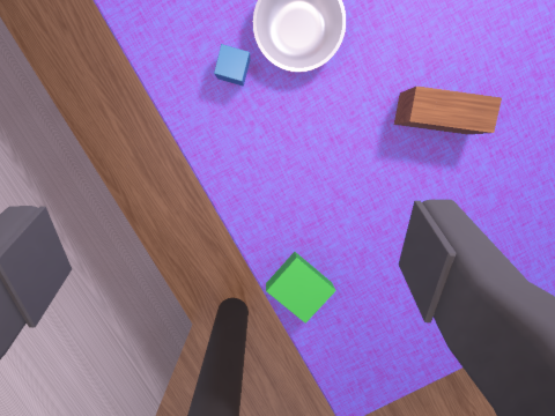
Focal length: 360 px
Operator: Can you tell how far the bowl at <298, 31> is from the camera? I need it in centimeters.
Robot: The bowl at <298, 31> sits about 35.5 cm away.
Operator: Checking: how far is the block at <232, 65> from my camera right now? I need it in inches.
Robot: About 13.2 in from the camera.
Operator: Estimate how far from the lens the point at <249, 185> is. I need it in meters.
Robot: I'd say 0.381 m.
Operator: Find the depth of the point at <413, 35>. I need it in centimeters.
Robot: The depth is 36.4 cm.
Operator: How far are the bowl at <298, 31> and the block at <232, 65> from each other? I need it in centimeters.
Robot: About 7.6 cm.
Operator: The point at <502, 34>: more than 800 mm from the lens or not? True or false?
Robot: false
